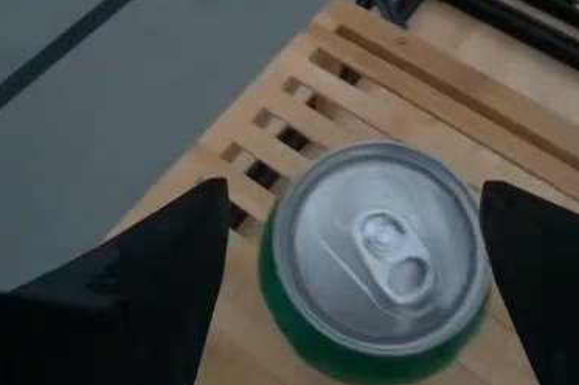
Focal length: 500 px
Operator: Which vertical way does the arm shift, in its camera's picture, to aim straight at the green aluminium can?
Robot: The gripper should go down.
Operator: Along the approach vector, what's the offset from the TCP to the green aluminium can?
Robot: The green aluminium can: 6 mm.
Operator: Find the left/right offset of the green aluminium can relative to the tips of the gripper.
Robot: Should be 3 mm right.
